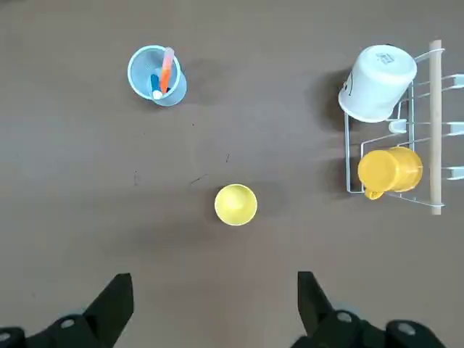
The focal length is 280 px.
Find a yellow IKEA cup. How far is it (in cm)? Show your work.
Pixel: (392, 170)
Edges: (360, 178), (421, 162)
Apparent size = sqrt((421 - 360)^2 + (178 - 162)^2) = 63 px
Physical size ≈ 9.7 cm
Depth = focal length * physical size / apparent size = 280 * 9.7 / 63 = 43.1 cm
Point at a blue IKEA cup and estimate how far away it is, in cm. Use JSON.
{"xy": [146, 63], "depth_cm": 50.1}
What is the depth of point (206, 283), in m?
0.606
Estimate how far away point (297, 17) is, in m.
0.547
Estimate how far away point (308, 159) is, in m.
0.575
